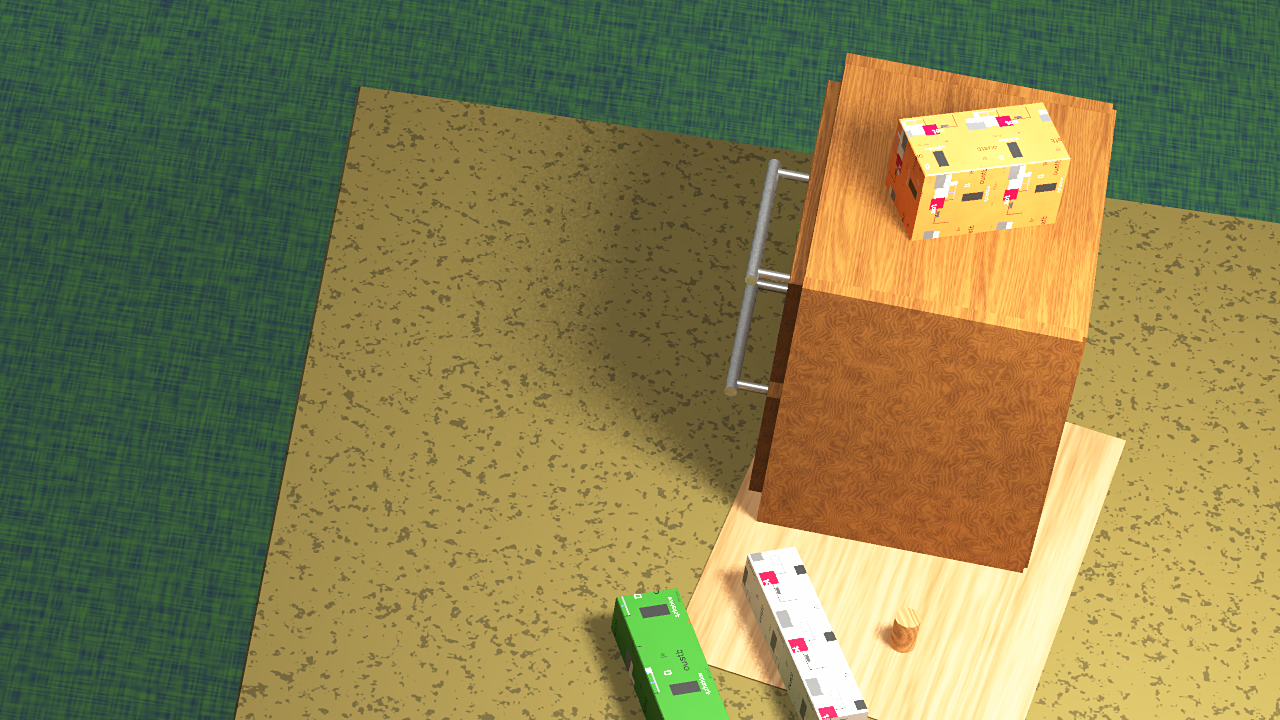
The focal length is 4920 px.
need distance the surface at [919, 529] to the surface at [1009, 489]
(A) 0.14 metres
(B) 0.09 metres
B
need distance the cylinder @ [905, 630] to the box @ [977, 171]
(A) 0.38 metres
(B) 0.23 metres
A
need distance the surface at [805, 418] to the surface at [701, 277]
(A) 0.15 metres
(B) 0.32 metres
B
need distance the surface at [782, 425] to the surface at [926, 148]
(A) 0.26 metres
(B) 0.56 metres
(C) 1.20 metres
A
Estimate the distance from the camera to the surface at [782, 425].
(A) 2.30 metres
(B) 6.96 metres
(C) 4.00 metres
C
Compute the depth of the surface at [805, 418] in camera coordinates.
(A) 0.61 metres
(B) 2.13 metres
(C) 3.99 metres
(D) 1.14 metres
C
